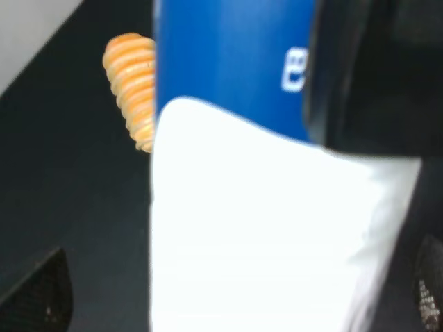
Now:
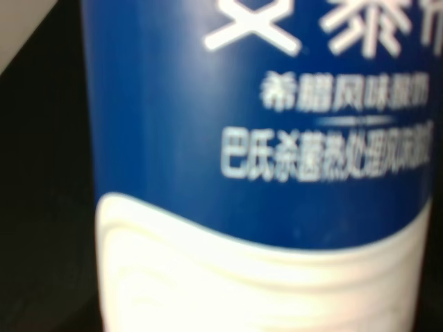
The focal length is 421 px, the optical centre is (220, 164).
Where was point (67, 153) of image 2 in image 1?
[73, 138]
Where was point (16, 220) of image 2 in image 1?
[26, 192]
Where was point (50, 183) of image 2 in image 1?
[57, 163]
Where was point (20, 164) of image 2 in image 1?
[32, 147]
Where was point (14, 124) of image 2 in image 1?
[28, 113]
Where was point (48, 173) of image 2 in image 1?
[56, 155]
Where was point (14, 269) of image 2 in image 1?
[23, 233]
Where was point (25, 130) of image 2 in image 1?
[37, 119]
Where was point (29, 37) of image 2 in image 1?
[45, 41]
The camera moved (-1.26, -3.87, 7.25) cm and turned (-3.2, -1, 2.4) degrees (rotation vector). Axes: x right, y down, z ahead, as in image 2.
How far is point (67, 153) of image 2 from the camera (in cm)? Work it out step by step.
Match in image 1: (73, 138)
Lens distortion: small
Without the rotation = (73, 138) rotated by (3.2, 1, -2.4) degrees = (79, 121)
Parallax in y = 121 - 153 = -32 px
Pixels from centre = 121 - 164 = -43 px
Depth = (focal length * move down - pixels from centre * move ahead) / parallax = (421 * (-3.87) - (-43) * 7.25) / (-32) = (-1629.27 - (-311.75)) / (-32) = -1317.52 / (-32) = 41.2 cm
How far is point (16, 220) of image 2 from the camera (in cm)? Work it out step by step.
Match in image 1: (26, 192)
Lens distortion: small
Without the rotation = (26, 192) rotated by (3.2, 1, -2.4) degrees = (36, 176)
Parallax in y = 176 - 220 = -44 px
Pixels from centre = 176 - 164 = 12 px
Depth = (focal length * move down - pixels from centre * move ahead) / parallax = (421 * (-3.87) - 12 * 7.25) / (-44) = (-1629.27 - 87) / (-44) = -1716.27 / (-44) = 39.0 cm
